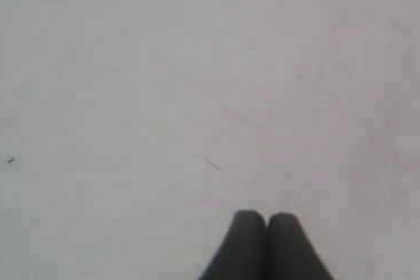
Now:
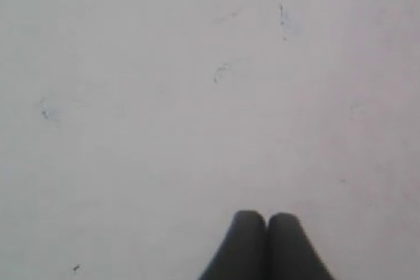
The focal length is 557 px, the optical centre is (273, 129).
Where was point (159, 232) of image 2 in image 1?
[96, 131]
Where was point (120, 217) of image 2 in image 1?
[53, 112]
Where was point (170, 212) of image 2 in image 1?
[108, 109]
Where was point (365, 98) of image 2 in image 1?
out of view
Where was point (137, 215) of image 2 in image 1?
[72, 112]
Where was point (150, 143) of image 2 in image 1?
[84, 33]
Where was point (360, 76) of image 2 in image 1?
out of view
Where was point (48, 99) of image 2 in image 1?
out of view
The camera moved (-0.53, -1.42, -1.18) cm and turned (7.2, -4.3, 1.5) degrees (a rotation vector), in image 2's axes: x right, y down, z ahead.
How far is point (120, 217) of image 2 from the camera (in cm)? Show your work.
In image 1: (53, 112)
Lens distortion: small
With the camera's turn undone = (53, 112) rotated by (-7.2, 4.3, -1.5) degrees = (100, 187)
Disparity in y = 187 - 217 = -30 px
Pixels from centre = 187 - 129 = 58 px
Depth = (focal length * move down - pixels from centre * move ahead) / disparity = (557 * (-1.42) - 58 * (-1.18)) / (-30) = (-790.94 - (-68.44)) / (-30) = -722.5 / (-30) = 24.1 cm
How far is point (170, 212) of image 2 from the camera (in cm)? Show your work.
In image 1: (108, 109)
Lens distortion: small
With the camera's turn undone = (108, 109) rotated by (-7.2, 4.3, -1.5) degrees = (153, 183)
Disparity in y = 183 - 212 = -29 px
Pixels from centre = 183 - 129 = 54 px
Depth = (focal length * move down - pixels from centre * move ahead) / disparity = (557 * (-1.42) - 54 * (-1.18)) / (-29) = (-790.94 - (-63.72)) / (-29) = -727.22 / (-29) = 25.1 cm
